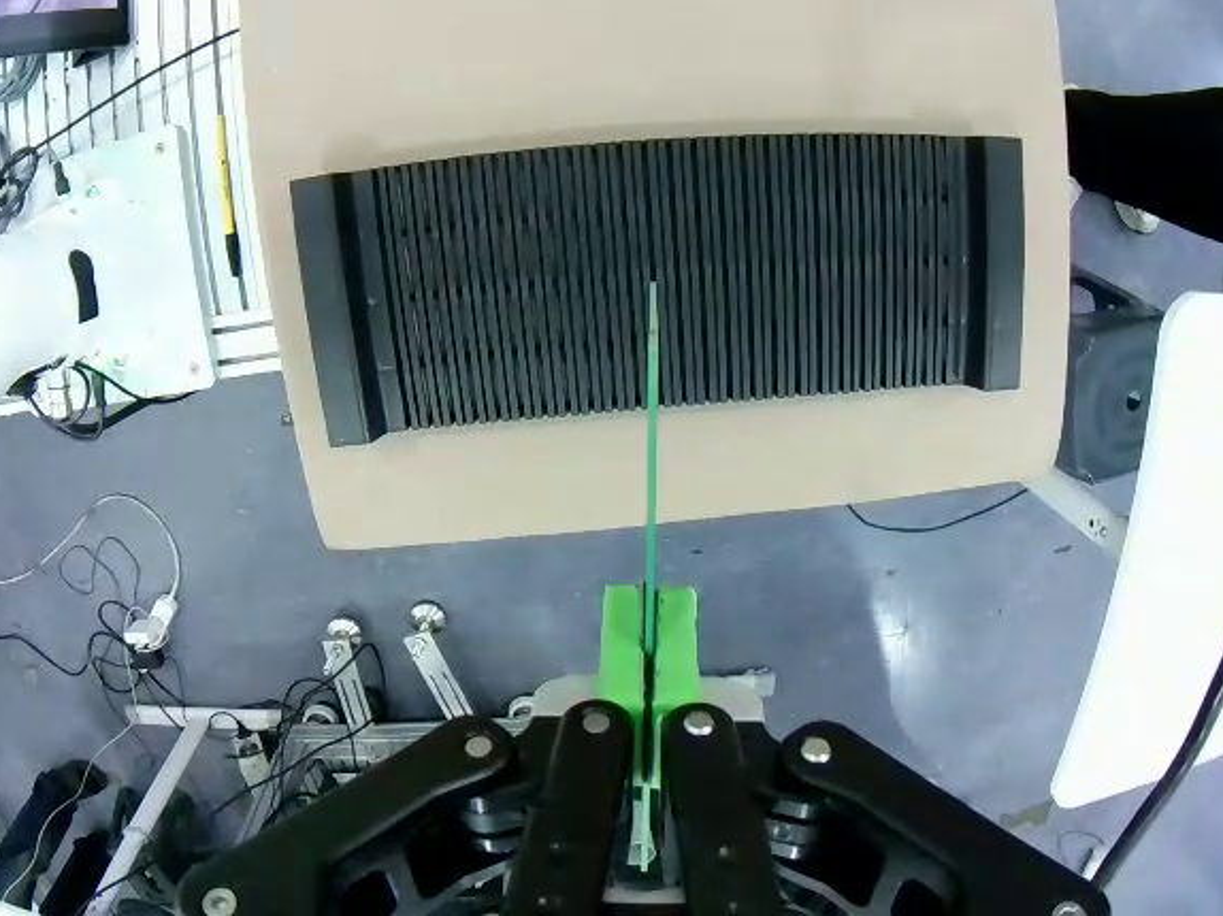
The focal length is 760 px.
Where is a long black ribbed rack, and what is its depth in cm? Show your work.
Position in the image: (821, 265)
Opposite edges: (653, 141), (676, 406)
Apparent span = √((676 - 653)² + (406 - 141)²) = 266 px
Real span ≈ 17.8 cm
Distance from the camera = focal length × real span / apparent span = 760 × 17.8 / 266 = 50.9 cm
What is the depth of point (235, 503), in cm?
149.2
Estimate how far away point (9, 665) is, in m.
1.607
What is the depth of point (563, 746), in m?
0.100
